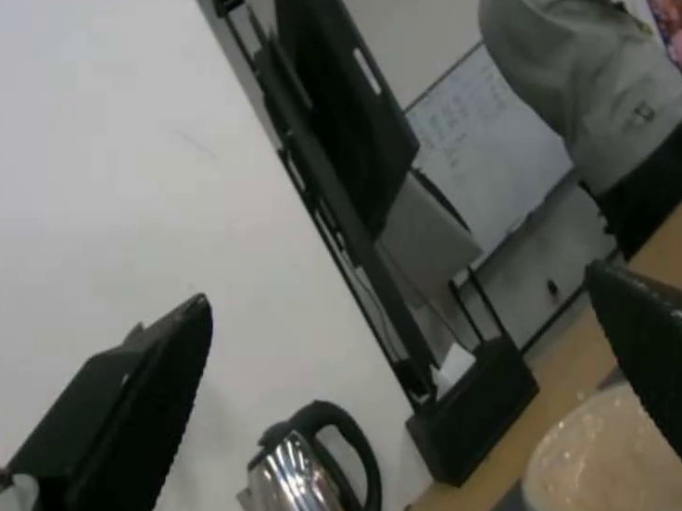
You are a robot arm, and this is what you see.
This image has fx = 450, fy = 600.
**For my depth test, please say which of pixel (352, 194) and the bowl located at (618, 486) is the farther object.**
Pixel (352, 194), it's more distant.

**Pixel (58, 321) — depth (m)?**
Pixel (58, 321) sits about 0.803 meters away.

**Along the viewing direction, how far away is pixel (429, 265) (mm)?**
Roughly 2015 millimeters from the viewpoint.

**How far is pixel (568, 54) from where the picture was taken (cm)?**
123.5 centimeters.

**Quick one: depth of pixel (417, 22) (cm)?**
It's about 318.7 centimeters away.

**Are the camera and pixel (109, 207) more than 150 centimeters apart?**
no

